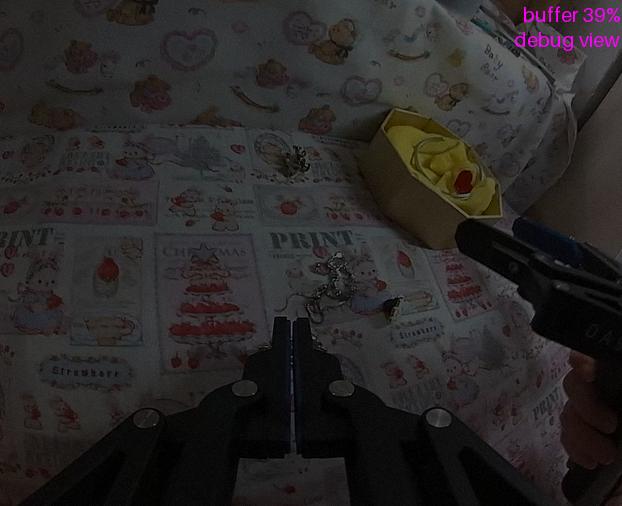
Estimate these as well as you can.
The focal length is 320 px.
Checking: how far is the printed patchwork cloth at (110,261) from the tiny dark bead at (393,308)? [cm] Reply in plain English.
~15.2 cm

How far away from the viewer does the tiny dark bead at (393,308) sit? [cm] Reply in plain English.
17.2 cm from the camera.

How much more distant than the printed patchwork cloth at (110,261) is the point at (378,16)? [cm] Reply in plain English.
3.5 cm farther.

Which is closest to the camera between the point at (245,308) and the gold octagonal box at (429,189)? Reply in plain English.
The point at (245,308) is closer to the camera.

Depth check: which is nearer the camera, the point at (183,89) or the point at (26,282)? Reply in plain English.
The point at (26,282) is nearer.

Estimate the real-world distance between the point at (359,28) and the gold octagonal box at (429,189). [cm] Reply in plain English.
11.9 cm

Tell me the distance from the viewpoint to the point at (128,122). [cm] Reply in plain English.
Roughly 18.1 cm from the viewpoint.

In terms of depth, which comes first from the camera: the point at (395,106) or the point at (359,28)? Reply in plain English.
The closer one is the point at (359,28).

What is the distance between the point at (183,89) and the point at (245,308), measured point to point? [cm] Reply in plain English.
Best guess: 15.0 cm.

